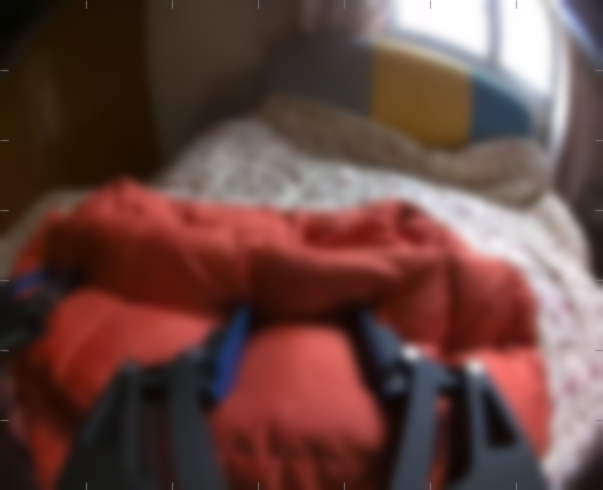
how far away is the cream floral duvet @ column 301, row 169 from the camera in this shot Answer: Relative to the camera, the cream floral duvet @ column 301, row 169 sits at a depth of 47 cm.
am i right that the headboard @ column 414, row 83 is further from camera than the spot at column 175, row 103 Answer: no
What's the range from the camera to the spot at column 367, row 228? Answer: The camera is separated from the spot at column 367, row 228 by 16 cm.
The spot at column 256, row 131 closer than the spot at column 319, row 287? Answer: no
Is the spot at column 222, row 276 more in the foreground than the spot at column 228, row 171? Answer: yes
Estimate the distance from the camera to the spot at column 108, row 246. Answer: In camera coordinates, the spot at column 108, row 246 has a depth of 10 cm.
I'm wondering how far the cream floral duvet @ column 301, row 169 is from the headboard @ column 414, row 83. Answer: distance from the headboard @ column 414, row 83 to the cream floral duvet @ column 301, row 169 is roughly 57 cm
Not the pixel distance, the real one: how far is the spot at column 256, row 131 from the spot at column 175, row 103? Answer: The direct distance between the spot at column 256, row 131 and the spot at column 175, row 103 works out to 101 cm.
